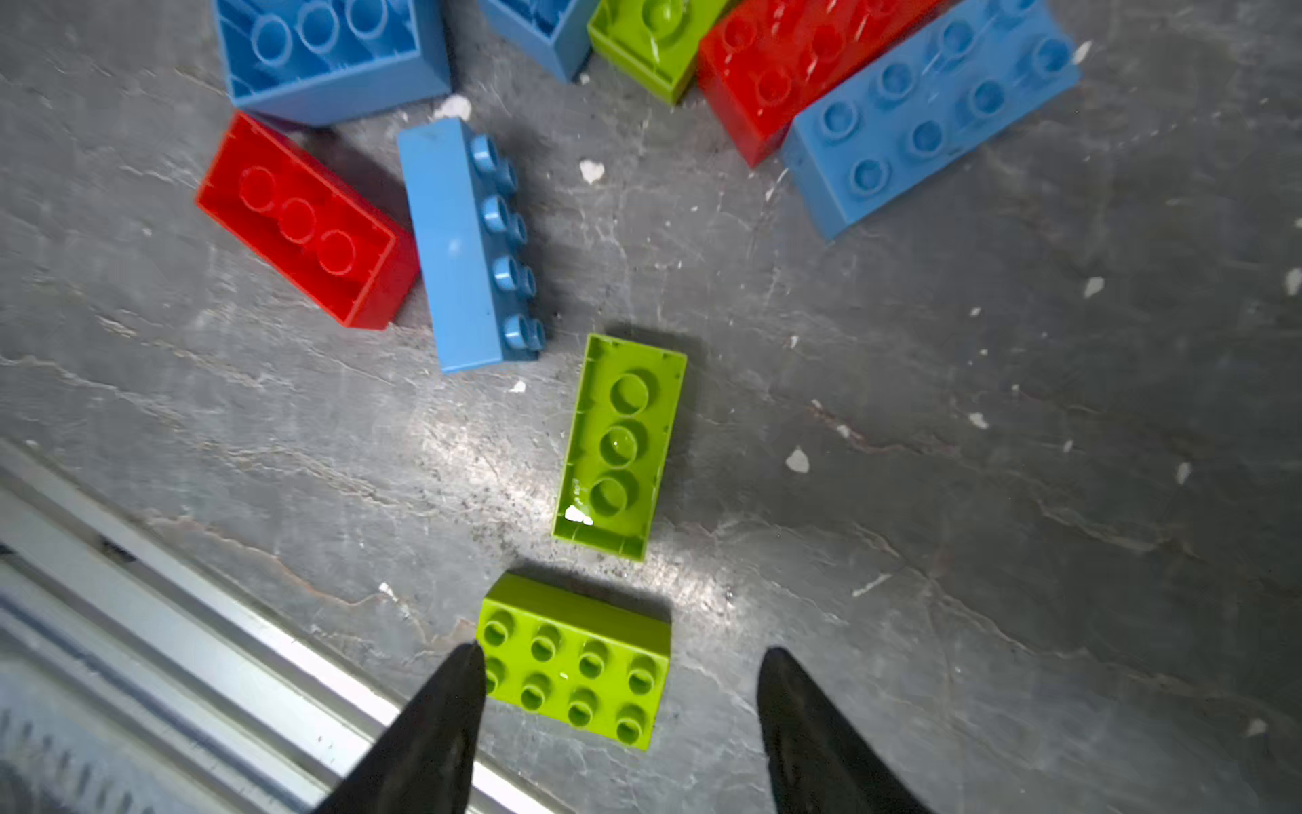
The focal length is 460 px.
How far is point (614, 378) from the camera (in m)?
0.145
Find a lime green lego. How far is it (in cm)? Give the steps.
Position in the image: (576, 656)
Opposite edges: (477, 628), (662, 689)
Apparent span = √((662 − 477)² + (689 − 628)²) = 195 px
Actual span ≈ 6.1 cm
Distance from the camera = focal length × actual span ÷ apparent span = 460 × 6.1 ÷ 195 = 14.4 cm
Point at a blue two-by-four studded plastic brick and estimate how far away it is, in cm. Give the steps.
Position in the image: (983, 66)
Opposite edges: (890, 50), (958, 156)
Apparent span = √((958 − 890)² + (156 − 50)²) = 126 px
Actual span ≈ 3.1 cm
Distance from the camera = focal length × actual span ÷ apparent span = 460 × 3.1 ÷ 126 = 11.3 cm
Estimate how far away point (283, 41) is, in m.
0.143
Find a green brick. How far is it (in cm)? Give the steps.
Position in the image: (630, 385)
Opposite edges: (570, 437), (665, 458)
Apparent span = √((665 − 570)² + (458 − 437)²) = 97 px
Actual span ≈ 3.1 cm
Distance from the camera = focal length × actual span ÷ apparent span = 460 × 3.1 ÷ 97 = 14.7 cm
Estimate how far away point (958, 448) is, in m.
0.144
